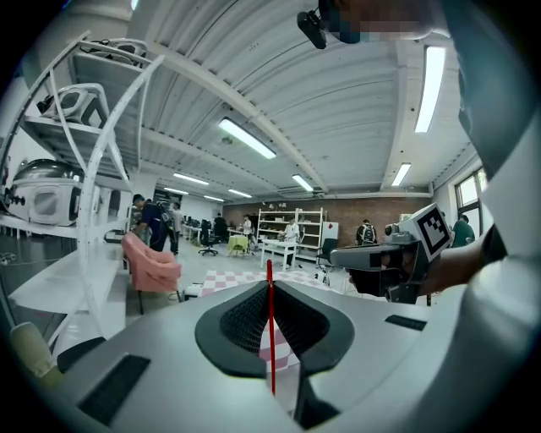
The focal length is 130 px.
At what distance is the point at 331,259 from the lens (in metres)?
0.176

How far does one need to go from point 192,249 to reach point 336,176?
5.663m

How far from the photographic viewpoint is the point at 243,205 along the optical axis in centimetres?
628.6

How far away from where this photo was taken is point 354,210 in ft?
13.677

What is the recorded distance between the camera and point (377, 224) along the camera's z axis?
362.2 cm

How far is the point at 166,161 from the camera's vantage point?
3.417m

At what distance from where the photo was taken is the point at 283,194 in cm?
553.0

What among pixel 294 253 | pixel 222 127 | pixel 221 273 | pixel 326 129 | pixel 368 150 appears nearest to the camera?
pixel 221 273

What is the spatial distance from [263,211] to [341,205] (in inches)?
130.14

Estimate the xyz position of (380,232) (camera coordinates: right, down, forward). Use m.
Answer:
(3.758, 0.486, 3.519)

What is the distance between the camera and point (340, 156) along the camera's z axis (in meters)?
2.649

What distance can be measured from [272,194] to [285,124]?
4014mm

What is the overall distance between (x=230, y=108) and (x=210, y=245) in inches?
153.58

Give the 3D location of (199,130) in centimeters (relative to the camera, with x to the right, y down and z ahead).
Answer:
(-147.6, -182.6, 217.0)

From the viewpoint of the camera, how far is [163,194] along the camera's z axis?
16.035 feet

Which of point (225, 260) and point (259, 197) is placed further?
point (259, 197)

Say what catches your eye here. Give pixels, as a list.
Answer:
- thin red star stick [271,338]

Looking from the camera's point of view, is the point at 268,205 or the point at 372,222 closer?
the point at 372,222
